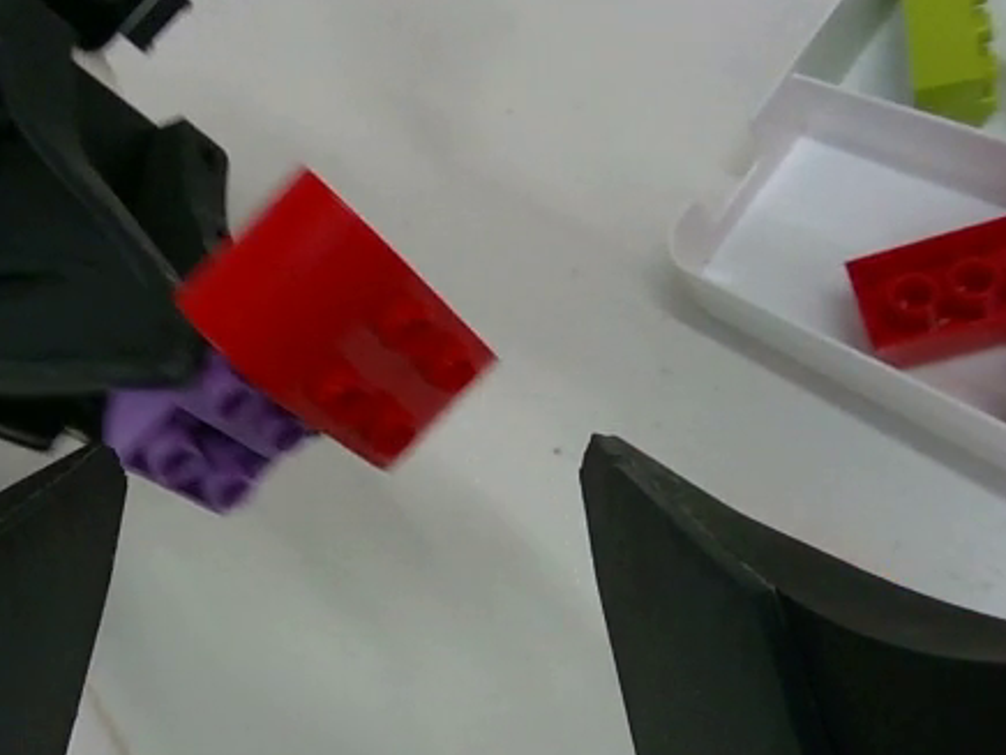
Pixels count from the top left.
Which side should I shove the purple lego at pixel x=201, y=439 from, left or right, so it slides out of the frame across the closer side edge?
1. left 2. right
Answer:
2.
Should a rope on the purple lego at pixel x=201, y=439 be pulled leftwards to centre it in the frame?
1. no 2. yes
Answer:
1.
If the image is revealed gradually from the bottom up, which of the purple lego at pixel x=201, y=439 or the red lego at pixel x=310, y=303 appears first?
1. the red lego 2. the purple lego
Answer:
2.
